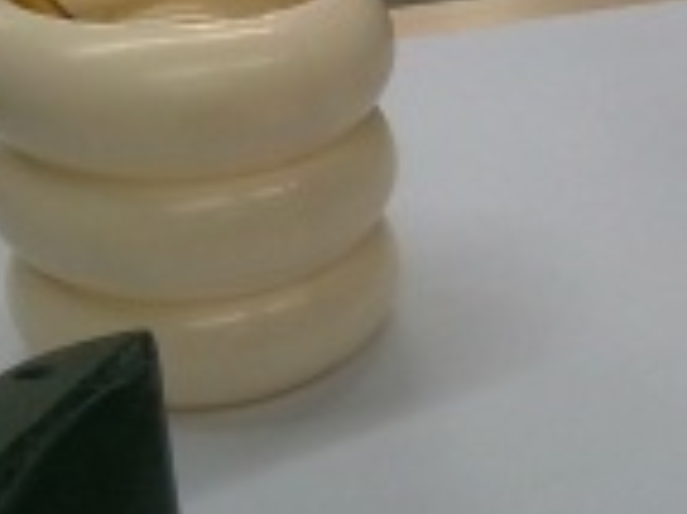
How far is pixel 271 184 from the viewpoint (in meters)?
0.252

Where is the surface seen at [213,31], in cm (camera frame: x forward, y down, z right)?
(23.9, -4.9, -2.6)

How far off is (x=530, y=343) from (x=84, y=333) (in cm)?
11.9

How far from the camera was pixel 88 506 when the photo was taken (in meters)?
0.081

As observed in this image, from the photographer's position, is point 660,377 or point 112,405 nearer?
point 112,405

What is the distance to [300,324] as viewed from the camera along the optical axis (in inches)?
10.68

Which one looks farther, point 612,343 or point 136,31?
point 612,343

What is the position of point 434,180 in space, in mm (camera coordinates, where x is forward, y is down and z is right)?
(389, -28, 35)

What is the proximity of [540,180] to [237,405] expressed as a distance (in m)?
0.160

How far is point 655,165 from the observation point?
1.291 ft

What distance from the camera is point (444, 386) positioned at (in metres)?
0.283

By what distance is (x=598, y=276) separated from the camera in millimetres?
326

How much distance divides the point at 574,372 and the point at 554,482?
0.045m

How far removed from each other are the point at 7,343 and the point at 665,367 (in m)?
0.184

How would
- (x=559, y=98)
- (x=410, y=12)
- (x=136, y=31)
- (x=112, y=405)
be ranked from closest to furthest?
(x=112, y=405), (x=136, y=31), (x=559, y=98), (x=410, y=12)

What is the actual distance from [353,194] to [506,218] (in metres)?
0.109

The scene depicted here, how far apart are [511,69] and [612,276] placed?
182mm

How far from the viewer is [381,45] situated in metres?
0.262

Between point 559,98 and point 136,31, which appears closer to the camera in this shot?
point 136,31

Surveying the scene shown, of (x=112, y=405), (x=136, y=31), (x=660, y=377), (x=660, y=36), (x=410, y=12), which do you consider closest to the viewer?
(x=112, y=405)

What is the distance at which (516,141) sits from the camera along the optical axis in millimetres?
414

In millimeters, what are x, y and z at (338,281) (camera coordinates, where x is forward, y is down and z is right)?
(276, 6, 0)

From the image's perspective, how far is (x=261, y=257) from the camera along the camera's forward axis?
0.841 ft
